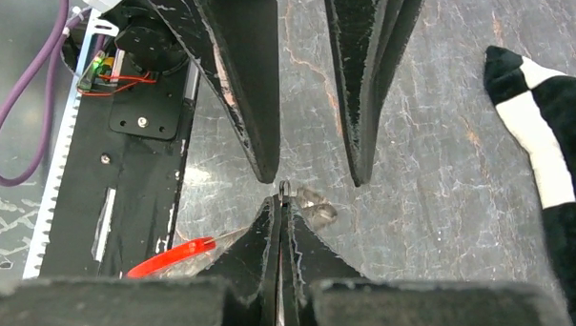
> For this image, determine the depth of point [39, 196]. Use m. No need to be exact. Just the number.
0.40
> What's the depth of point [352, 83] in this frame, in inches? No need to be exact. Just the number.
5
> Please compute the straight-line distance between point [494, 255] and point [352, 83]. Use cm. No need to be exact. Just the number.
43
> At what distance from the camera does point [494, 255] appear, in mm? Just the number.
472
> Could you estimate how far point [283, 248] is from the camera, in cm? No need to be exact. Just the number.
10
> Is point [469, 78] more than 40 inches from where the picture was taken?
nope
